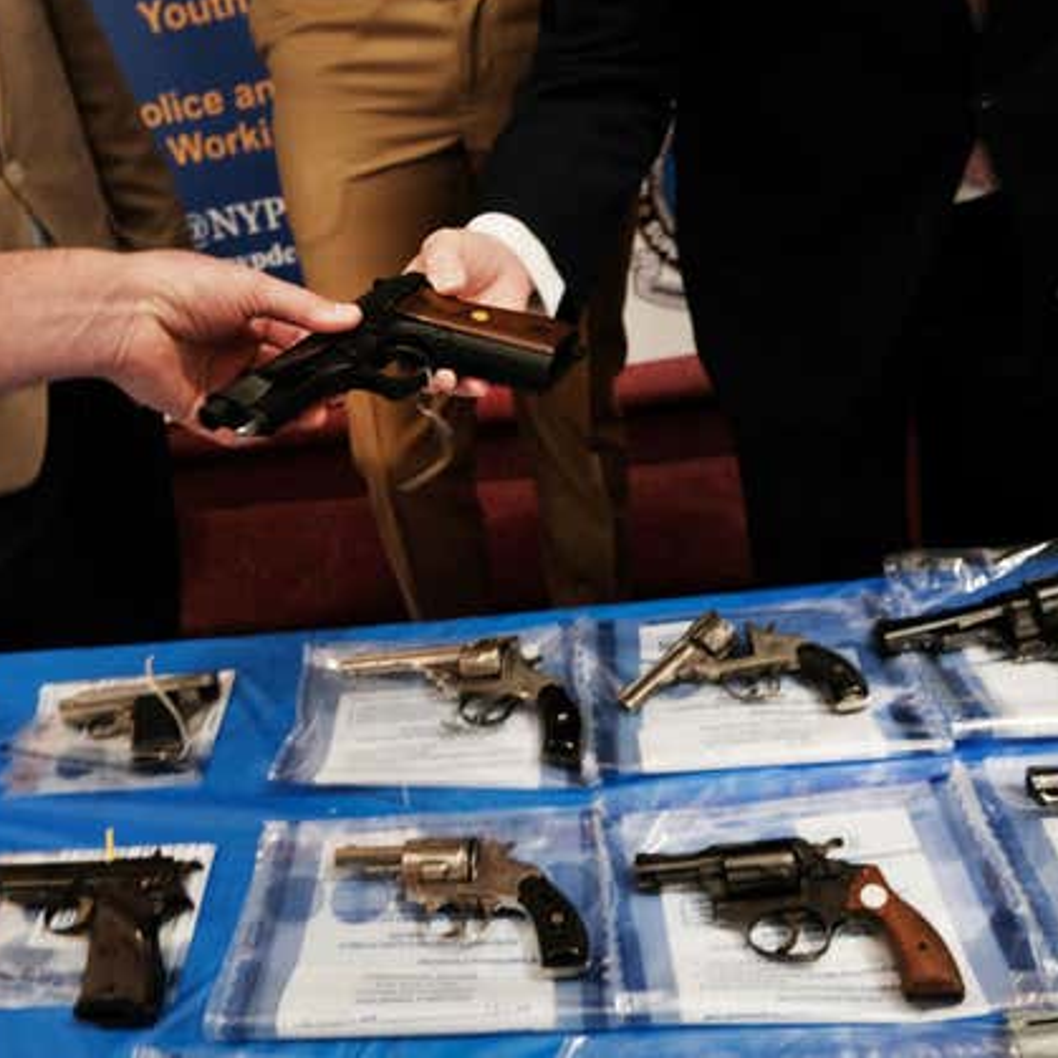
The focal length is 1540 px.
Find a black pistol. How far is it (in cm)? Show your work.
Location: (395, 354)
Edge pixels: (203, 405), (566, 324)
Size in the image = sqrt((566 - 203)^2 + (405 - 324)^2) = 372 px
Physical size: about 19.5 cm
Depth = focal length * physical size / size in the image = 1540 * 19.5 / 372 = 80.7 cm
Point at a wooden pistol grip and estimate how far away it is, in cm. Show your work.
Location: (491, 321)
Edge pixels: (402, 301), (574, 342)
Size in the image = sqrt((574 - 402)^2 + (342 - 301)^2) = 177 px
Physical size: about 9.2 cm
Depth = focal length * physical size / size in the image = 1540 * 9.2 / 177 = 80.0 cm
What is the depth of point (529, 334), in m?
0.797
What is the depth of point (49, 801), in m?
0.911
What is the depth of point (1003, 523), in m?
1.059
